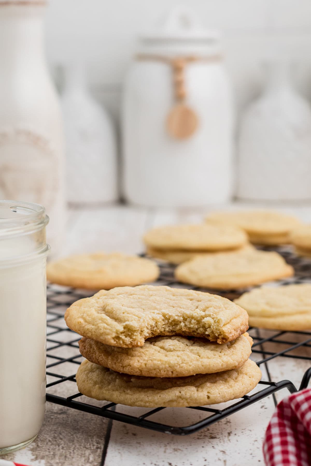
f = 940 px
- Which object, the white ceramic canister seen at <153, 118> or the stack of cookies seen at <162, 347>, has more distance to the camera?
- the white ceramic canister
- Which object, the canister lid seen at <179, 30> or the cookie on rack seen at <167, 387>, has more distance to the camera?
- the canister lid
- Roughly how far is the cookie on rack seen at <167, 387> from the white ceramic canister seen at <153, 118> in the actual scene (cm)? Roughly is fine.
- 51 centimeters
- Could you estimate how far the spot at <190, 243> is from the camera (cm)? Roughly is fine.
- 68 centimeters
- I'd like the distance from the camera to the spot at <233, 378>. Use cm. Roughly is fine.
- 46 centimeters
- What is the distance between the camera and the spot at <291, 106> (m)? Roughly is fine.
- 0.96 meters
